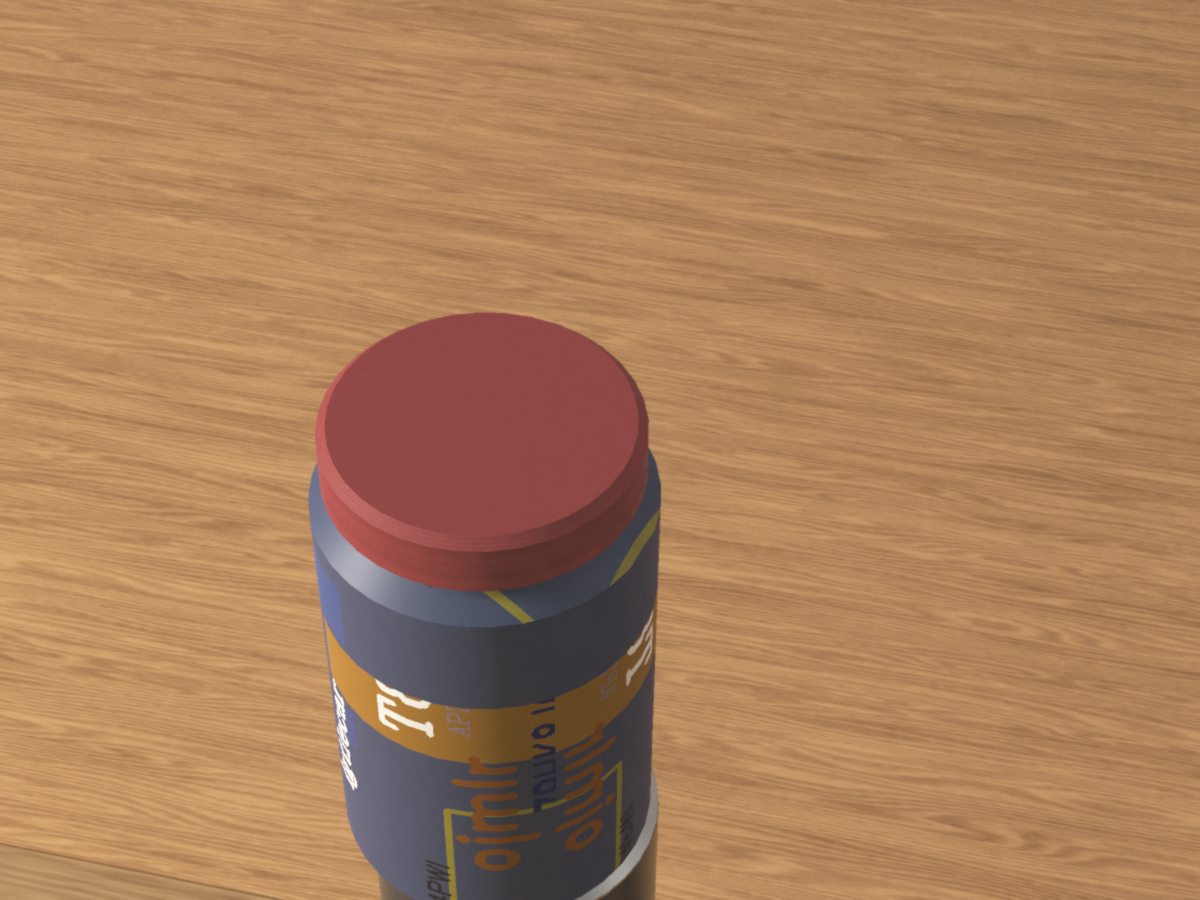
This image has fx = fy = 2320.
### Find the distance between the jar at (489, 605) and the camera. Give it in inches.
Seen from the camera, the jar at (489, 605) lies at a depth of 16.9 inches.

### The spot at pixel (493, 675) vs the spot at pixel (662, 876), which is nearer the lens?
For the spot at pixel (493, 675) versus the spot at pixel (662, 876), closer to the camera is the spot at pixel (493, 675).

### How far off is the spot at pixel (662, 876) from the spot at pixel (372, 791) (inches)?
distance from the spot at pixel (372, 791) to the spot at pixel (662, 876) is roughly 42.0 inches

### If you measured straight from the jar at (489, 605) to the spot at pixel (390, 344) with a ruler, what would you get (inches)?
Measured in 3D, the distance from the jar at (489, 605) to the spot at pixel (390, 344) is 2.3 inches.

### Please report the distance between the lens and the spot at pixel (675, 811). Give it in inches.
Measured from the camera, the spot at pixel (675, 811) is 61.5 inches away.

### What distance is the spot at pixel (390, 344) from the camera at (inches)?
The camera sees the spot at pixel (390, 344) at a depth of 17.8 inches.

### The spot at pixel (372, 791) and the spot at pixel (325, 744): which one is nearer to the camera?
In the depth comparison of the spot at pixel (372, 791) and the spot at pixel (325, 744), the closer one is the spot at pixel (372, 791).

